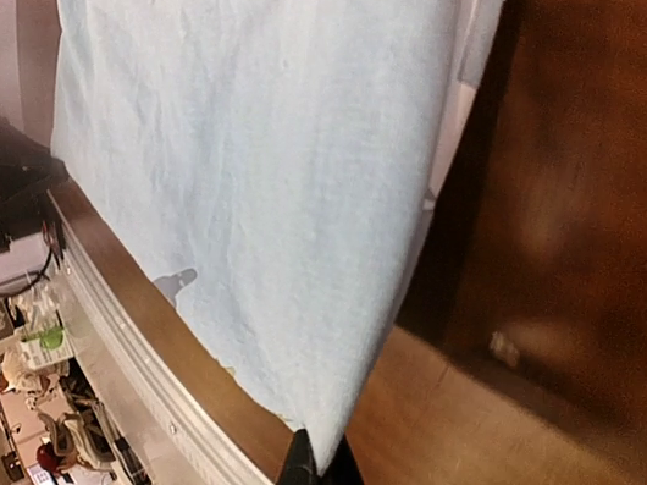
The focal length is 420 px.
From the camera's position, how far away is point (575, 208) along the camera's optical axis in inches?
2.83

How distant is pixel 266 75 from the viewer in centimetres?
10.0

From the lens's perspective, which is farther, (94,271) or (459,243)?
(94,271)

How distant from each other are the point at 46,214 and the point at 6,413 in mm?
3930

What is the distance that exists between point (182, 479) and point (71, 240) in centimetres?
30.8

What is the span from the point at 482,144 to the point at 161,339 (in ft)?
0.840

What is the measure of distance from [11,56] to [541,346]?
2.545 feet

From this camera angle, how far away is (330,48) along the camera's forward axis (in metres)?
0.083

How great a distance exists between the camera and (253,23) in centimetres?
9.8

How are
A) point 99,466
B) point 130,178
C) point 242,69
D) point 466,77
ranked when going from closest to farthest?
point 466,77 < point 242,69 < point 130,178 < point 99,466

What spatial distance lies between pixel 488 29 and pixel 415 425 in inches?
4.47

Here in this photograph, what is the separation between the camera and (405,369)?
0.388ft

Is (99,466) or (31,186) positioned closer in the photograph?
(31,186)

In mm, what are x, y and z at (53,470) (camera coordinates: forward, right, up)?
(1794, -1553, -1347)

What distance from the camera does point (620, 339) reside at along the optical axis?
7.1 centimetres

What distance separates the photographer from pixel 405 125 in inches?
3.07

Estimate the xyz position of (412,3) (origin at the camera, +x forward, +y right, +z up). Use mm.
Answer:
(67, 17, 44)

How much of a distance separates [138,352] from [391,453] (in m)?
0.277

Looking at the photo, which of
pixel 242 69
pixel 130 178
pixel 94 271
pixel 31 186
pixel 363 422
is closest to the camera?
pixel 242 69

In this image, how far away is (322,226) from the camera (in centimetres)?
10.0

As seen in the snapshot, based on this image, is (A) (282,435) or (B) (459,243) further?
(A) (282,435)

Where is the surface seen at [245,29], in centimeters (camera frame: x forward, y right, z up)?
(10.1, -2.1, 5.7)

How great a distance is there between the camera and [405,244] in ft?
0.285
